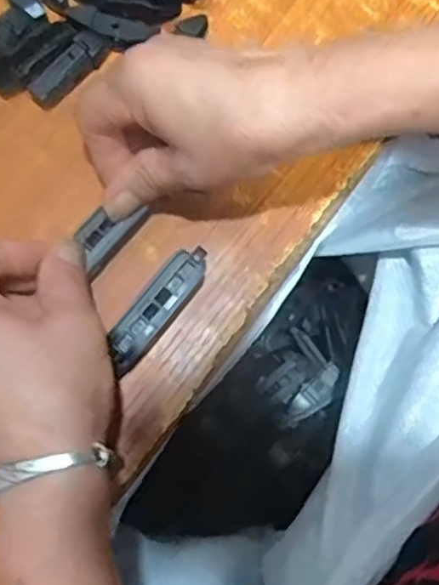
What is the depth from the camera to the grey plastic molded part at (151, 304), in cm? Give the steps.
Edges: (205, 251), (112, 362)
Physical span parallel to the image plane: about 7.3 cm
Span in the image = sqrt((205 - 112)^2 + (362 - 251)^2) = 145 px
Focal length: about 680 px
Depth = focal length * physical span / span in the image = 680 * 7.3 / 145 = 34.2 cm
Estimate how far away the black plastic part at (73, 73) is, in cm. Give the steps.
Edges: (101, 36), (36, 103)
Physical span parallel to the image plane: about 5.0 cm
Span in the image = sqrt((101 - 36)^2 + (103 - 36)^2) = 93 px
Depth = focal length * physical span / span in the image = 680 * 5.0 / 93 = 36.6 cm
